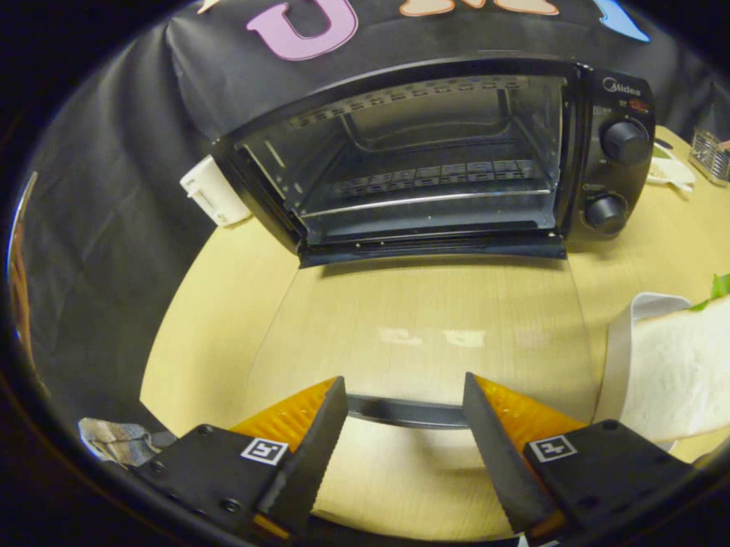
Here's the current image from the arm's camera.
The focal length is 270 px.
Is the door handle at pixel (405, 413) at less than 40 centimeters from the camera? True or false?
true
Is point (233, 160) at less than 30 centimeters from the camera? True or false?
true
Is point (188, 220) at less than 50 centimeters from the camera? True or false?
false
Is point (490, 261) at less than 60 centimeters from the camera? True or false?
true
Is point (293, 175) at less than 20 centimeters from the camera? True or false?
false
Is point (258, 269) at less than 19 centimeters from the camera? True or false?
false
